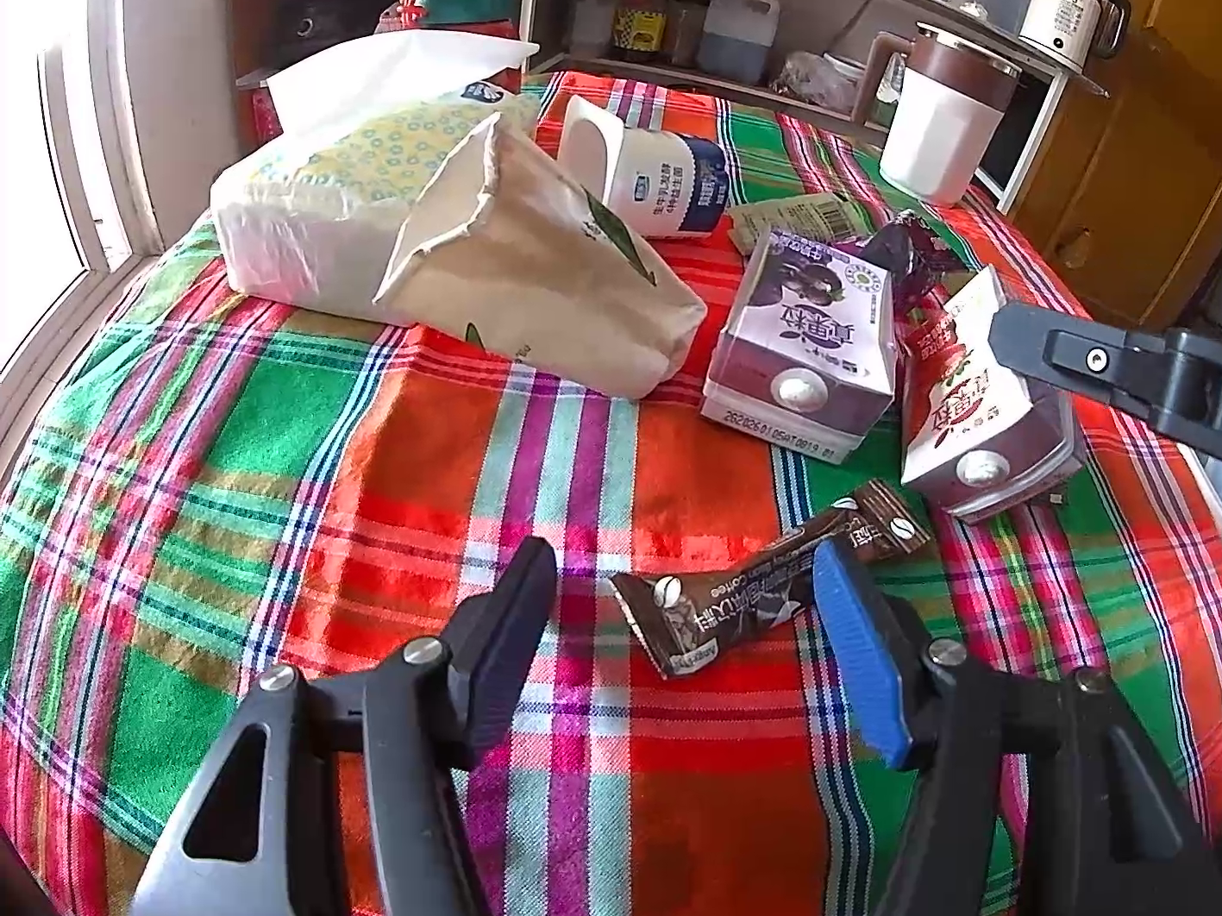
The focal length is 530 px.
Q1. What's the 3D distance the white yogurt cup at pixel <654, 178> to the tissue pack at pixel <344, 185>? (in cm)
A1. Close to 11.2cm.

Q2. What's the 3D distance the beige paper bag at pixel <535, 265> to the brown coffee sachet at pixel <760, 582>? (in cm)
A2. Close to 10.1cm.

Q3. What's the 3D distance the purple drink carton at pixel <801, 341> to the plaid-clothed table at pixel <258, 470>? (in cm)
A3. Close to 15.8cm.

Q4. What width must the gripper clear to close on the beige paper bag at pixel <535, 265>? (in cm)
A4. Roughly 4.8cm.

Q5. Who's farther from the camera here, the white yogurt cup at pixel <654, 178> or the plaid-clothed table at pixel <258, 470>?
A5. That's the white yogurt cup.

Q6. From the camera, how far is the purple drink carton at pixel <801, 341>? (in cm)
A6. 14.0cm.

